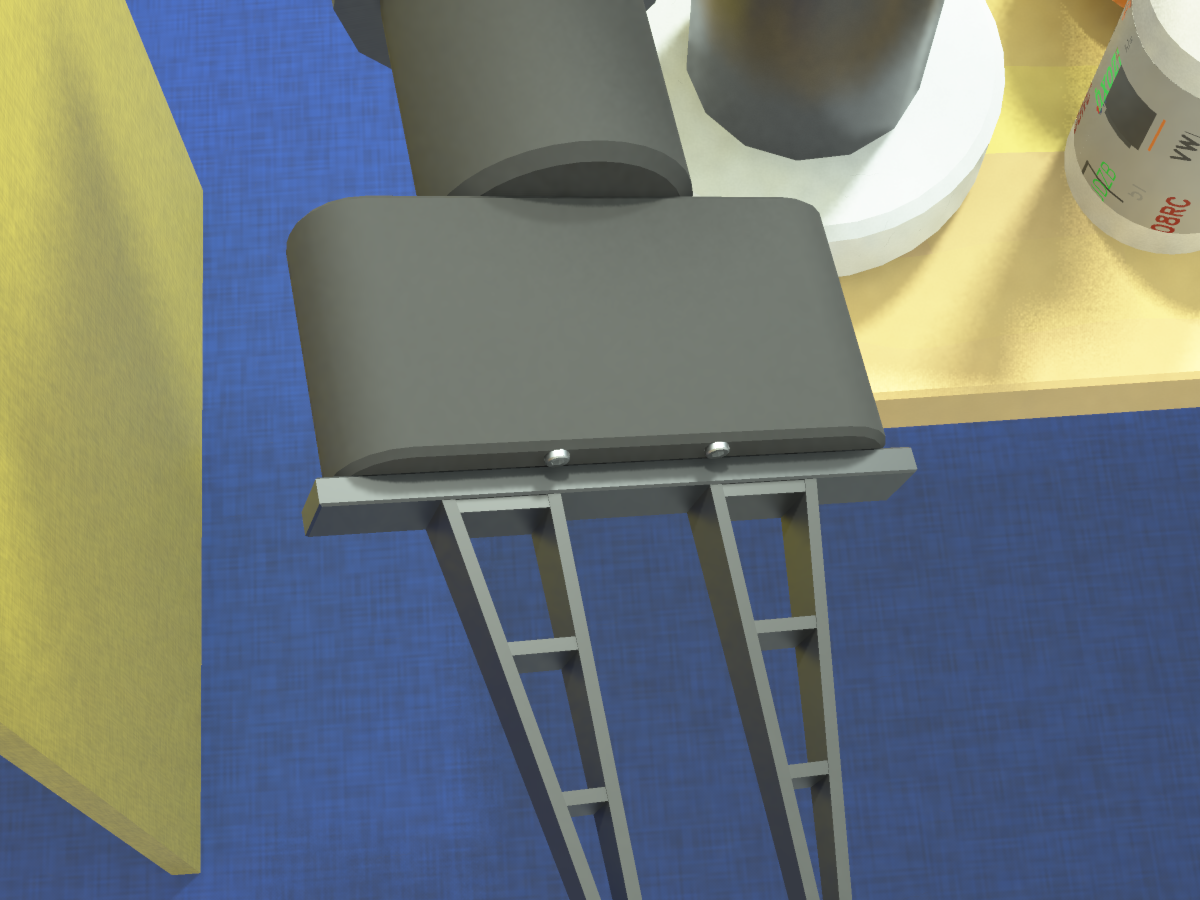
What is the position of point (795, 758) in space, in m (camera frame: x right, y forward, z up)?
(0.141, 1.379, -0.222)

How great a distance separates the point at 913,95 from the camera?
624mm

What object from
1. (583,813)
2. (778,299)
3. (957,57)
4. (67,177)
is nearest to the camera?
(583,813)

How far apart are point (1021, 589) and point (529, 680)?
0.371 metres

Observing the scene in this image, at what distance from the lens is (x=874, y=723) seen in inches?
54.65

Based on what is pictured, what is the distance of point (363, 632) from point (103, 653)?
320mm

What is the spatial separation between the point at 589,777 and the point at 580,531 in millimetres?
1085

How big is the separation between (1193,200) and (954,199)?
0.075m

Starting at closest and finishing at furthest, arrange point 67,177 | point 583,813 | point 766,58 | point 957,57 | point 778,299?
point 583,813
point 778,299
point 766,58
point 957,57
point 67,177

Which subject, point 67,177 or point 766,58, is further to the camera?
point 67,177

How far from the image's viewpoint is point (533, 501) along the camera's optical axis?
14.51 inches

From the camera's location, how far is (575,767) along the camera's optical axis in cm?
137.7

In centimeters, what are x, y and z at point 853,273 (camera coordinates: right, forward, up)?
(8.4, 63.8, 5.9)

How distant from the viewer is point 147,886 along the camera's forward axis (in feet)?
4.425

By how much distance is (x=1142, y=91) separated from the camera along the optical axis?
579 millimetres

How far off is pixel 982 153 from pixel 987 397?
0.080 metres

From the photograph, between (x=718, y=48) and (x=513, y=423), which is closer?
(x=513, y=423)

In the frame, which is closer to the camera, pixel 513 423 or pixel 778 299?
pixel 513 423

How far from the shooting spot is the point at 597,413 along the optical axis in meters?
0.372

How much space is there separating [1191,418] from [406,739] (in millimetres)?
645

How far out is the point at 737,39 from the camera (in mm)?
573

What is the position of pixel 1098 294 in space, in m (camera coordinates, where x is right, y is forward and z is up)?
(0.167, 0.640, 0.052)

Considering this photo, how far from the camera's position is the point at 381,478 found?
0.359m
